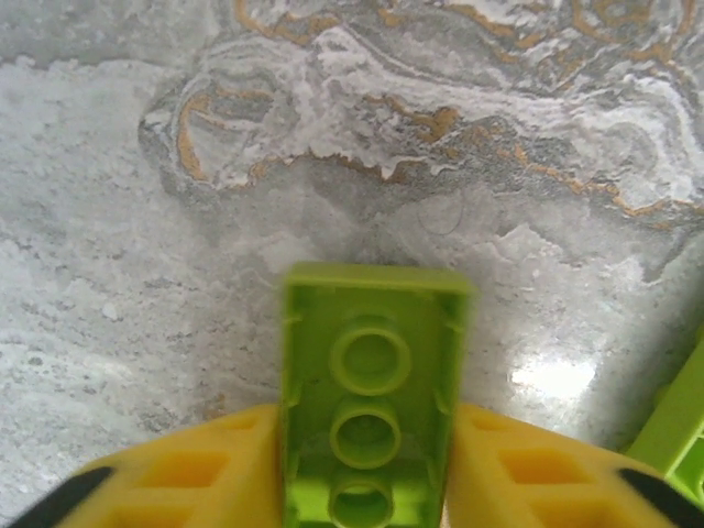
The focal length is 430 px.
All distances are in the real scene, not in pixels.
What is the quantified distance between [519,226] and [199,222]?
6.0cm

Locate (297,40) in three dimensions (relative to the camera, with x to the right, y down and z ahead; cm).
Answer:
(-1.0, -3.8, 7.3)

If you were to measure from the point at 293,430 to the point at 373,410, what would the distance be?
1.7 centimetres

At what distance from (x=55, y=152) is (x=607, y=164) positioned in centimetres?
10.1

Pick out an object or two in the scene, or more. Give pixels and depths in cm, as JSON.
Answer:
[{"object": "lime-green studded plastic brick", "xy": [372, 352], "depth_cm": 7.8}, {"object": "grey marbled tabletop", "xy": [132, 220], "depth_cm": 8.1}]

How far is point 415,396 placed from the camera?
3.19 inches

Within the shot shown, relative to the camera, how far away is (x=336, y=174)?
79mm

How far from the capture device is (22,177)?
79 mm

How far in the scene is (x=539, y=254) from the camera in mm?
83

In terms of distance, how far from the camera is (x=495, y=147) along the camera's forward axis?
7.7cm

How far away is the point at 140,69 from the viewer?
7.4 centimetres

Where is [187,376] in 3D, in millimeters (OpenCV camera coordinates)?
(-36, 24, 90)

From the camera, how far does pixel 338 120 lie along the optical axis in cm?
7.6

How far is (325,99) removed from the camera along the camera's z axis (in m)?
0.075
